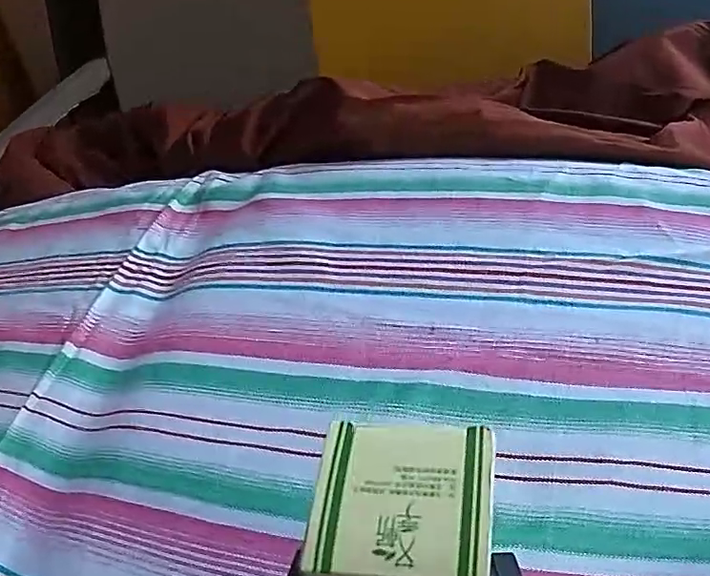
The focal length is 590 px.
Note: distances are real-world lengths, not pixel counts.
Operator: For the log: distance between the point at (493, 140) and the point at (617, 570)?
Robot: 243mm.
Operator: Estimate how far from the lens the point at (245, 404) is.
Robot: 210mm.
Operator: Estimate depth: the point at (493, 140).
Robot: 319mm.
Operator: For this image, determine the depth of the point at (617, 570).
Robot: 139mm.
Operator: I wonder if the point at (52, 240) is further away from the camera than the point at (344, 450).
Robot: Yes.
Operator: Tell me the distance from the viewpoint to the point at (216, 119).
Robot: 444mm.
Operator: Find the distance between the point at (27, 104) and the camera.
Robot: 1257mm.
